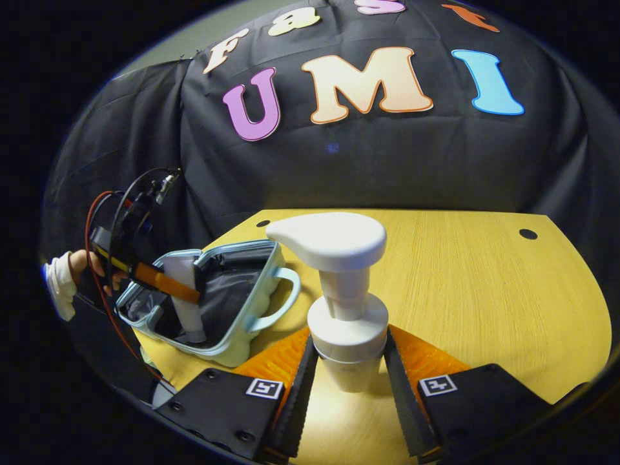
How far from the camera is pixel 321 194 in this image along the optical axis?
72.1cm

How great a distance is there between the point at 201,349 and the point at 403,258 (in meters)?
0.42

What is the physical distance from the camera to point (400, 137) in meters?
0.49

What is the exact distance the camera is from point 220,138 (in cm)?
78.4

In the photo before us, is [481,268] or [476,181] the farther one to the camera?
[476,181]

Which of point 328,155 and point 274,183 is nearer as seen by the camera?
point 328,155

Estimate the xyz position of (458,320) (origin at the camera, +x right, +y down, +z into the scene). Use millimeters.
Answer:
(207, 145, 213)

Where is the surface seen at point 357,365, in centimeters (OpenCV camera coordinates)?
(2.3, 8.7, 9.4)

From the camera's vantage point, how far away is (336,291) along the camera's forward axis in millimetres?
81

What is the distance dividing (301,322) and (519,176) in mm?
727

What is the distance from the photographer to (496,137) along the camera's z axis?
33.5cm

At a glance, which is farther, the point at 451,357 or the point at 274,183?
the point at 274,183

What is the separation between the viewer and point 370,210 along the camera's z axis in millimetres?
661

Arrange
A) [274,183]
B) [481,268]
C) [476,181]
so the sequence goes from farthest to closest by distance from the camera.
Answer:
[274,183], [476,181], [481,268]

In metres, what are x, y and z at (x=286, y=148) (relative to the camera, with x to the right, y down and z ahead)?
(-0.095, -0.337, 0.677)

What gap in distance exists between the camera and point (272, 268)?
0.40m

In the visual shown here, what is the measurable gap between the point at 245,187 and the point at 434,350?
921 millimetres

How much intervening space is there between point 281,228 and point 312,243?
2.0 centimetres

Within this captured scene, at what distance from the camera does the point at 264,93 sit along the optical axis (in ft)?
1.88

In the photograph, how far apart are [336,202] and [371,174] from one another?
172mm

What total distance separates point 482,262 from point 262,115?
837mm

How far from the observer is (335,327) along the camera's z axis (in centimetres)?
9.1

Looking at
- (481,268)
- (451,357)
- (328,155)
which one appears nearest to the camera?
(451,357)
